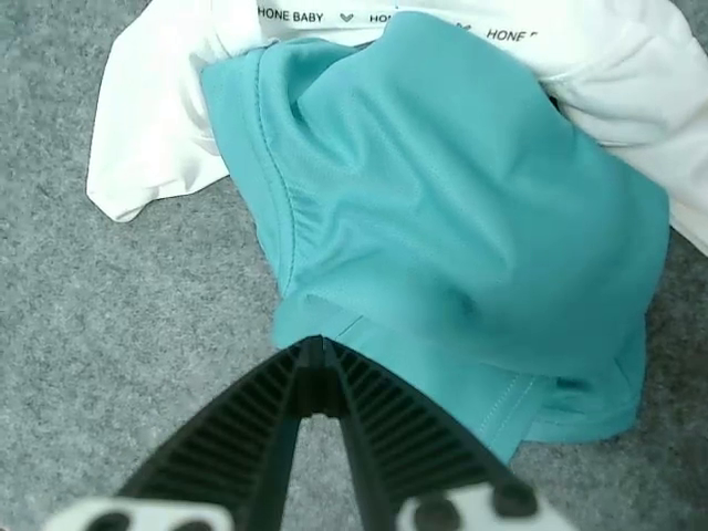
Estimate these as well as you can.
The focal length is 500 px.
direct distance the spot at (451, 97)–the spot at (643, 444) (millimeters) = 173
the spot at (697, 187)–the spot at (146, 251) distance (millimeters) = 249
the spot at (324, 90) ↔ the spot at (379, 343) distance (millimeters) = 105
